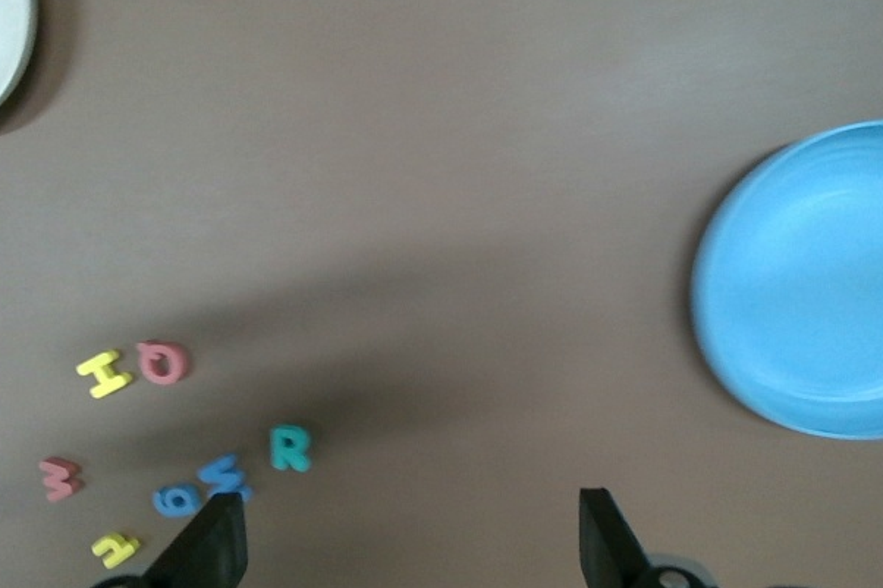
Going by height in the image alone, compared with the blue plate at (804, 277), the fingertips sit lower.
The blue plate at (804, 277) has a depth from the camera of 14 inches.
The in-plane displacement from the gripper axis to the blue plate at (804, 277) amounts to 9 inches to the right and 2 inches up.
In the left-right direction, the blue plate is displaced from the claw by 9 inches to the right.
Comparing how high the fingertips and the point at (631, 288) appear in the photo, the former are lower.
